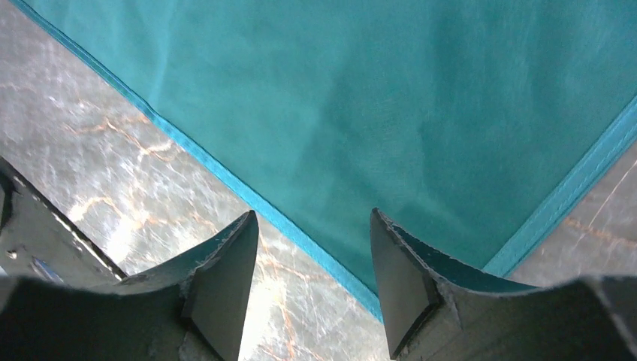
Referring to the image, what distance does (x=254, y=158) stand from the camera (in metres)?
0.20

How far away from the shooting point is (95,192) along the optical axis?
27.9cm

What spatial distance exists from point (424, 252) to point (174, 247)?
0.21 m

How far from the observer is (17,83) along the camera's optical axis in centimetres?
31.0

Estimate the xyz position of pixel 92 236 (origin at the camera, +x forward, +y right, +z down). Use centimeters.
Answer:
(29.0, -20.2, 4.9)

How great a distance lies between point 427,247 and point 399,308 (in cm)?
2.0

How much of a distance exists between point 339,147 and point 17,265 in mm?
384

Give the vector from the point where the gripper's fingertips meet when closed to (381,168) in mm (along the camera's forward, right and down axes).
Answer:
(21, 36, -24)

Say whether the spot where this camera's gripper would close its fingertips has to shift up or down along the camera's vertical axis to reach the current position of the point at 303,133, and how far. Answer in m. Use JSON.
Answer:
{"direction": "up", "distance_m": 0.044}

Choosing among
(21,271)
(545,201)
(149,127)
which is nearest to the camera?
(545,201)

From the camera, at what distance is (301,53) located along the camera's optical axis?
0.18m

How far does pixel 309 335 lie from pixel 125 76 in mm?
227

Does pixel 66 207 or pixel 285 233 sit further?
pixel 66 207

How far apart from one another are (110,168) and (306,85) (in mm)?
191

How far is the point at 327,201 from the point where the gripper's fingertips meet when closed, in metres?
0.04

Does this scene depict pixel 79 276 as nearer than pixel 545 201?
No

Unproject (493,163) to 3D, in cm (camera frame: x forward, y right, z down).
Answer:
(14.8, 8.1, -0.8)

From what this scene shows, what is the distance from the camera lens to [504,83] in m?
0.14

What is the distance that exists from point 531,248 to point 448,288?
0.11 meters

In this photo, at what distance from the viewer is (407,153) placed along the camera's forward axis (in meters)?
0.16

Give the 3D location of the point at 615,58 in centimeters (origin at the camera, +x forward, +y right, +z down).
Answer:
(12.6, 11.6, -4.8)

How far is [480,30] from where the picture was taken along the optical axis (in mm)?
143

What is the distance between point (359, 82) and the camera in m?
0.17

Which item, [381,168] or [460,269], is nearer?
[460,269]

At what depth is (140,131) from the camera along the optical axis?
0.803ft

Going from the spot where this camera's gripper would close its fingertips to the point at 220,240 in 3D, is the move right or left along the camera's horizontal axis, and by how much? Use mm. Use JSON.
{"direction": "left", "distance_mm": 30}

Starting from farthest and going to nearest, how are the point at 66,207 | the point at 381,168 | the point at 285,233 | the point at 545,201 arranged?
1. the point at 66,207
2. the point at 285,233
3. the point at 381,168
4. the point at 545,201
